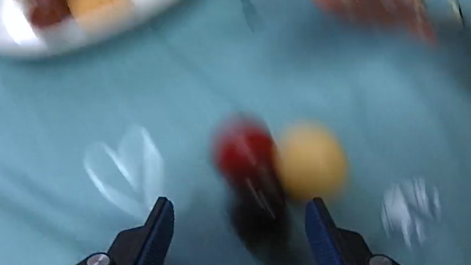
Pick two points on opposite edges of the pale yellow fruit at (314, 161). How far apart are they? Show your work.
True span: about 3.5 cm
Opposite edges: (275, 164), (347, 160)
Apparent span = sqrt((347 - 275)^2 + (164 - 160)^2) = 72 px
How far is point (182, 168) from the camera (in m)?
0.16
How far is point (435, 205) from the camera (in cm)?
15.3
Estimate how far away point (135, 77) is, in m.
0.19
